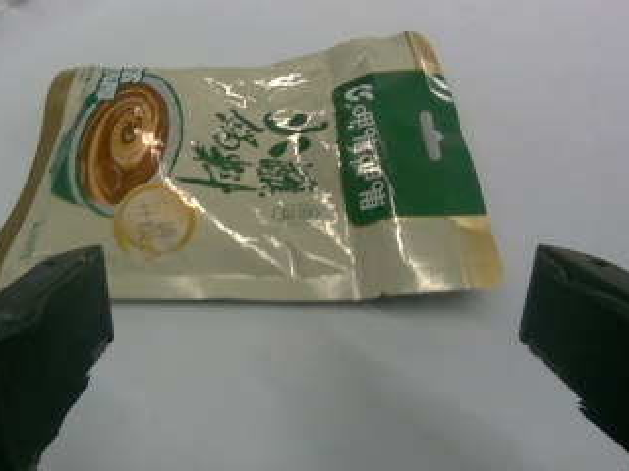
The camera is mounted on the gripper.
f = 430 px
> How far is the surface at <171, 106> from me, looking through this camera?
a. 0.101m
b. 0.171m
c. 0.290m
b. 0.171m
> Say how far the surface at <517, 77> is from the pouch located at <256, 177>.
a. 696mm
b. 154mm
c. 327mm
b. 154mm
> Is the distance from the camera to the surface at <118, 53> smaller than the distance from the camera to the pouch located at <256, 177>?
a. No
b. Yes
a. No
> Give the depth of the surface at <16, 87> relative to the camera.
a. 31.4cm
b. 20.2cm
b. 20.2cm
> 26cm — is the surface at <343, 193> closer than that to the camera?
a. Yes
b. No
a. Yes
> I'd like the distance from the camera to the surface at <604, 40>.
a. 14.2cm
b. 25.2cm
b. 25.2cm
